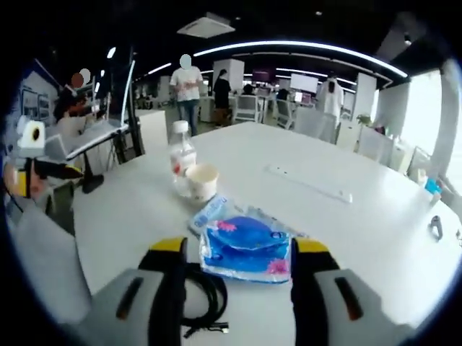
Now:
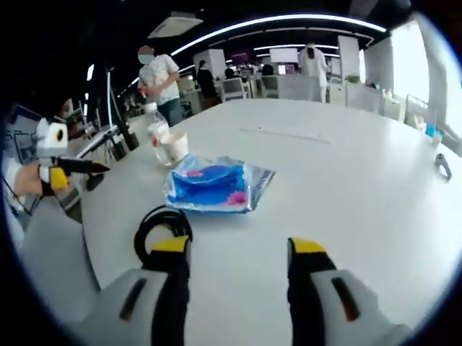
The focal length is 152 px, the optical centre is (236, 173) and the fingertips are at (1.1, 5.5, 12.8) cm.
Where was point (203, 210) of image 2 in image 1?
[245, 279]
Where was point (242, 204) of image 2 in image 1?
[282, 273]
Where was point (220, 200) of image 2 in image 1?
[260, 268]
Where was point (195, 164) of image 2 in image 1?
[223, 210]
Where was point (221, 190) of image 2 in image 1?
[261, 257]
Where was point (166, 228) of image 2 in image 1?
[197, 287]
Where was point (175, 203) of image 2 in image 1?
[212, 267]
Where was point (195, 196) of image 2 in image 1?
[233, 259]
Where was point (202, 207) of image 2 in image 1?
[243, 274]
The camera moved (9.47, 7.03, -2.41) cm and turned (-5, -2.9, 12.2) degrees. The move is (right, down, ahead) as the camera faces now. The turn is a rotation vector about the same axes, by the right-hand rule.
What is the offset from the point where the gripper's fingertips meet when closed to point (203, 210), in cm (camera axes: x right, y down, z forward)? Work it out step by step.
In image 1: (245, 279)
Lens distortion: too large to triangulate
Estimated depth: about 20.2 cm
Right of the camera: about -4.5 cm
Down from the camera: about 5.2 cm
Offset = (right, down, depth) - fingertips = (-4.5, 5.2, 20.2) - (1.1, 5.5, 12.8) = (-5.6, -0.3, 7.4) cm
Between the fingers? no
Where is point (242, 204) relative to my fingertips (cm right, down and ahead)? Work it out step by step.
In image 1: (282, 273)
Lens distortion: too large to triangulate
Estimated depth: about 20.6 cm
Right of the camera = (x - centre x) * depth / focal length = (242 - 236) * 20.6 / 152 = 0.8 cm
Down from the camera = (y - centre y) * depth / focal length = (204 - 173) * 20.6 / 152 = 4.2 cm
Offset = (right, down, depth) - fingertips = (0.8, 4.2, 20.6) - (1.1, 5.5, 12.8) = (-0.3, -1.3, 7.8) cm
Between the fingers? no
